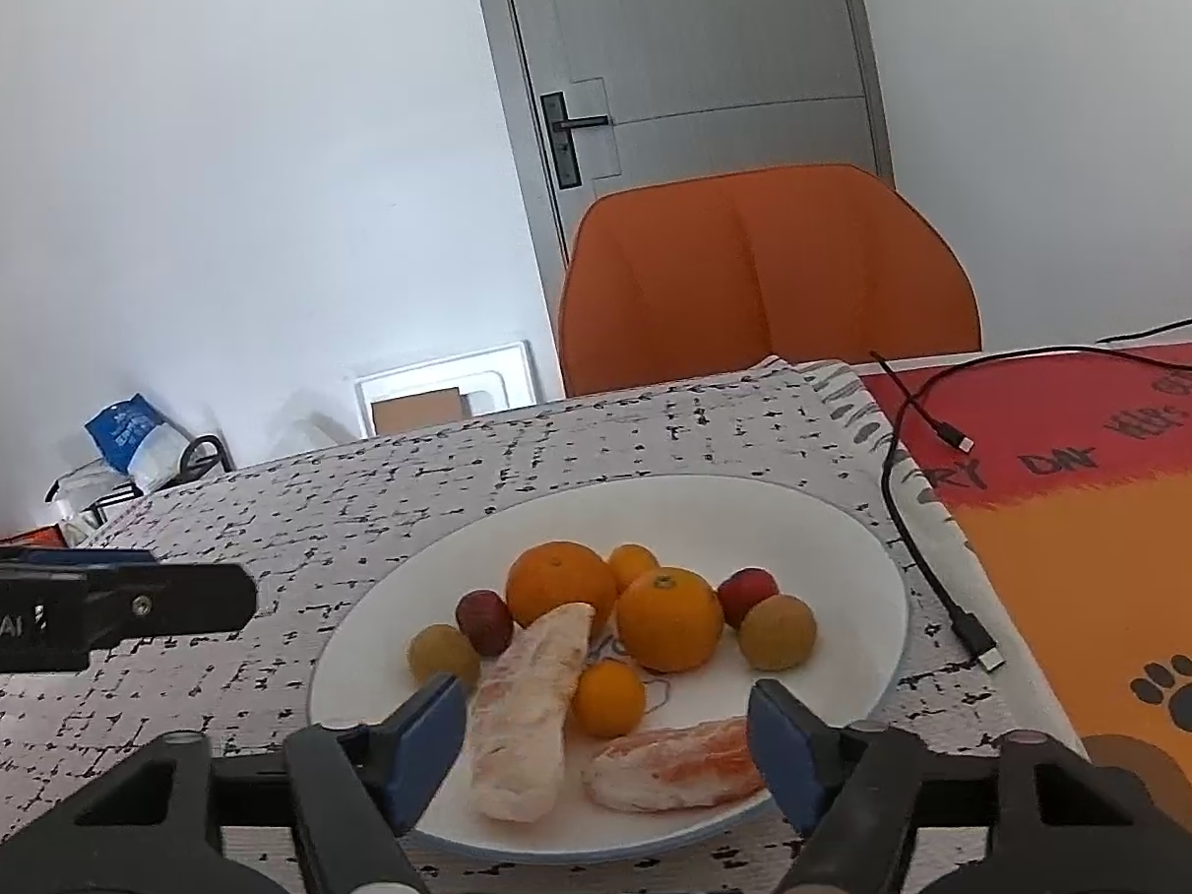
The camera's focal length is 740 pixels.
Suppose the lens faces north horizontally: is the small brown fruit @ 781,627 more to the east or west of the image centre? east
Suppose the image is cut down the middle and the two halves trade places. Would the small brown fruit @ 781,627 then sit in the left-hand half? yes
